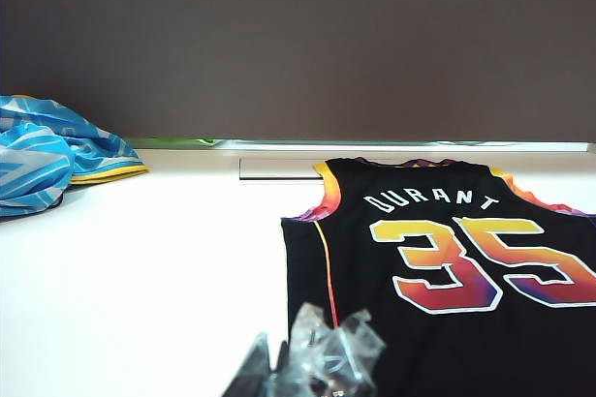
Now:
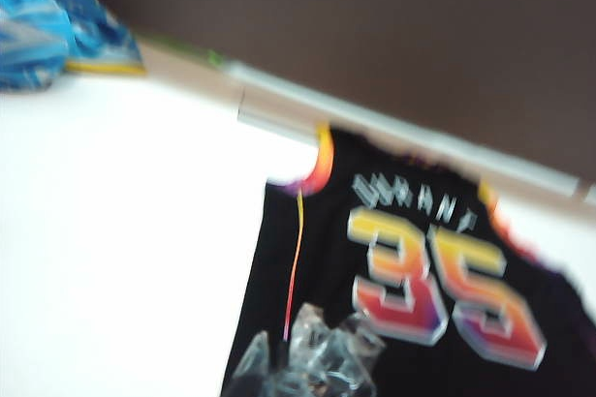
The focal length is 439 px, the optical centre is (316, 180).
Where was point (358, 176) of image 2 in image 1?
[368, 192]
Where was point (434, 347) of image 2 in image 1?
[495, 310]
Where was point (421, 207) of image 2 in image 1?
[439, 199]
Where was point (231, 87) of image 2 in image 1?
[227, 157]
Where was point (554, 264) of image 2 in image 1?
[592, 210]
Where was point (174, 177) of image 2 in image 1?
[192, 239]
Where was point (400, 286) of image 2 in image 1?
[442, 269]
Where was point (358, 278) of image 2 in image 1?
[396, 275]
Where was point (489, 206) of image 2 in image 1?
[507, 179]
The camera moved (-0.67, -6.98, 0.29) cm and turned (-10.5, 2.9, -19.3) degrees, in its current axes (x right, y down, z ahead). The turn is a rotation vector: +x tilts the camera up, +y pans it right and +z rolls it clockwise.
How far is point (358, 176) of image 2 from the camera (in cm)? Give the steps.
In image 1: (368, 192)
Lens distortion: small
Without the rotation = (368, 192) rotated by (10.5, -2.9, 19.3) degrees = (353, 126)
Shift in y = 126 − 176 = -50 px
Pixels from centre = 126 − 180 = -54 px
Depth = (focal length × move down − pixels from centre × move ahead) / shift = (439 × (-6.98) − (-54) × 0.29) / (-50) = (-3064.22 − (-15.66)) / (-50) = -3048.56 / (-50) = 61.0 cm
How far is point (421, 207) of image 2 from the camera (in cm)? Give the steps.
In image 1: (439, 199)
Lens distortion: small
Without the rotation = (439, 199) rotated by (10.5, -2.9, 19.3) degrees = (416, 156)
Shift in y = 156 − 207 = -51 px
Pixels from centre = 156 − 180 = -24 px
Depth = (focal length × move down − pixels from centre × move ahead) / shift = (439 × (-6.98) − (-24) × 0.29) / (-51) = (-3064.22 − (-6.96)) / (-51) = -3057.26 / (-51) = 59.9 cm
